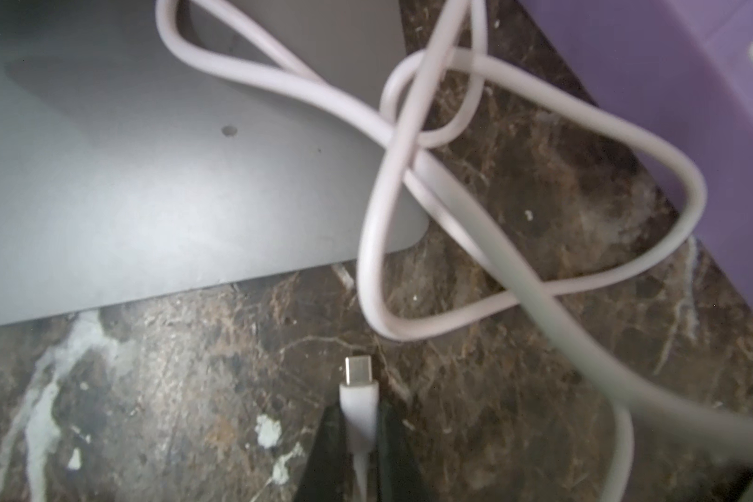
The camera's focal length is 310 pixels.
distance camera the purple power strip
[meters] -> around 0.078 m
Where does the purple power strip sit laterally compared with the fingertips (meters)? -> right by 0.073 m
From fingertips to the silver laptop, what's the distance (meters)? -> around 0.094 m
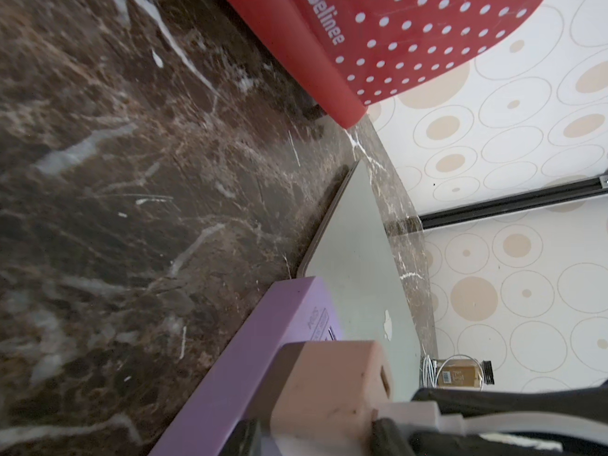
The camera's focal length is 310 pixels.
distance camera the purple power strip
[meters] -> around 0.152 m
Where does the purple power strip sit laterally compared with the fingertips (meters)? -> left by 0.009 m
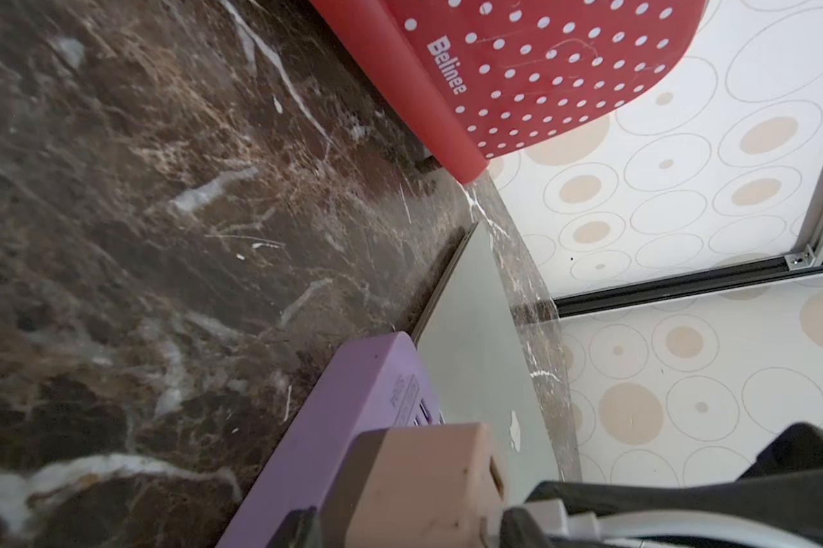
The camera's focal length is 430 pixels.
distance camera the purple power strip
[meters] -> around 0.159 m
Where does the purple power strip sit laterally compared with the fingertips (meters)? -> left by 0.011 m
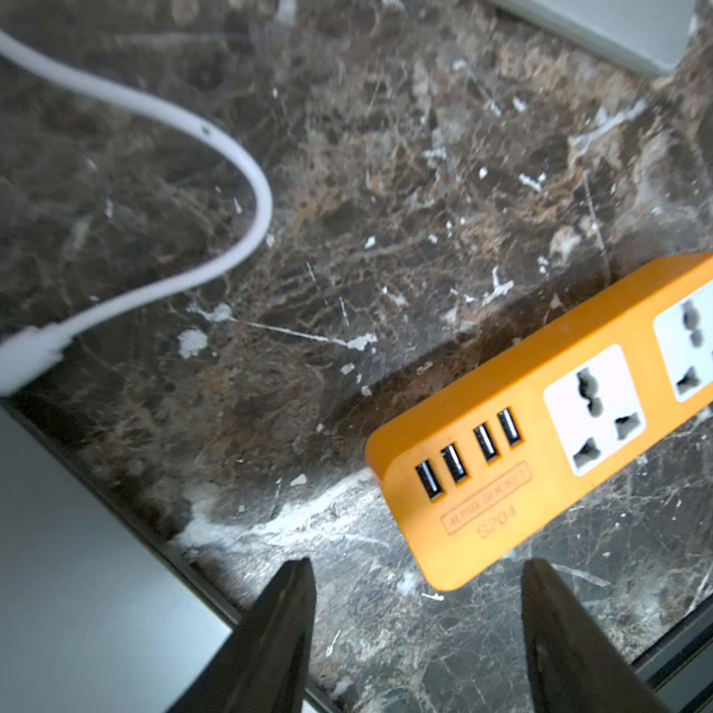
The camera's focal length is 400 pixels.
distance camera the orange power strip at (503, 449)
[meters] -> around 0.132 m
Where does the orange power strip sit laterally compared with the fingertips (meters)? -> right by 0.030 m
